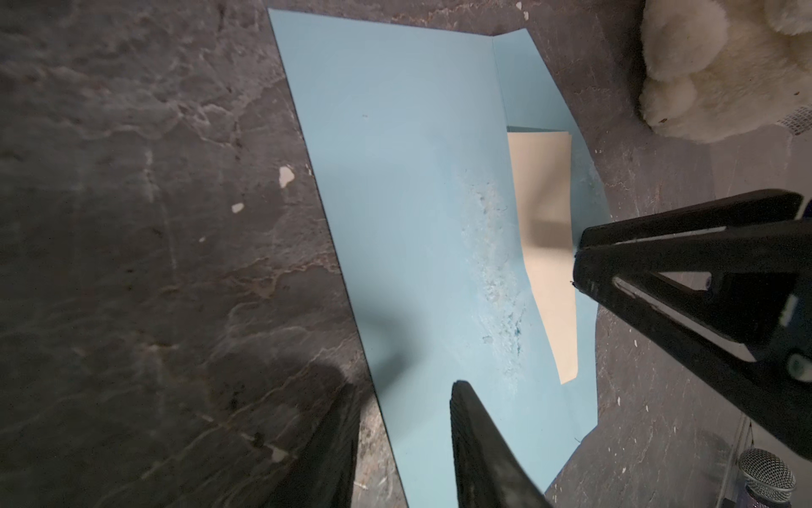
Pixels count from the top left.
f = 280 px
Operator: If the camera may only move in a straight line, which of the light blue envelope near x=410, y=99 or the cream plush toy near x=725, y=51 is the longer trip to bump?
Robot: The cream plush toy.
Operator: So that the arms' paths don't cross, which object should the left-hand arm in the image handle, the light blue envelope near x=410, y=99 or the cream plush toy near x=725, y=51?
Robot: The light blue envelope.
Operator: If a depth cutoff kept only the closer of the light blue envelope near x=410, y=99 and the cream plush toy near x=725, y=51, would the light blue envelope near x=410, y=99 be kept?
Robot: Yes.
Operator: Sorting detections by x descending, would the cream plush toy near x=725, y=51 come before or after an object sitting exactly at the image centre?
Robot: Before.
